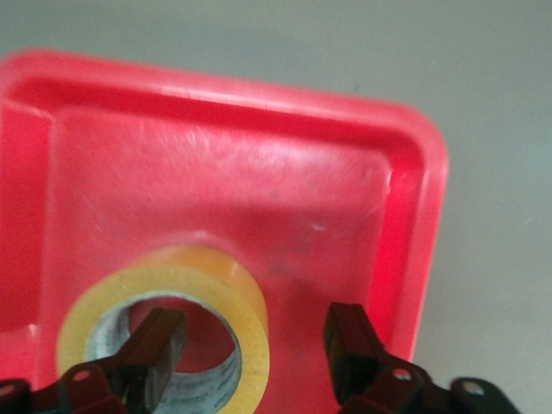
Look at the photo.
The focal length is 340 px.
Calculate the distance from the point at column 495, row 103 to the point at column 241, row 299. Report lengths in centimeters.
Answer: About 20.5 centimeters.
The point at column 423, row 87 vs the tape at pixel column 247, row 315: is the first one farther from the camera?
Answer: Yes.
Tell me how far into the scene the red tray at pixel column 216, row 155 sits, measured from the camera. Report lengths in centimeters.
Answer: Depth: 21.3 centimeters.
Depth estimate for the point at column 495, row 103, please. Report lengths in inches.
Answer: 8.6 inches from the camera.
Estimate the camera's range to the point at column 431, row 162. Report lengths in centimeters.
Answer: 19.2 centimeters, roughly.
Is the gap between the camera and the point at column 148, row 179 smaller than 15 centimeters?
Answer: No.
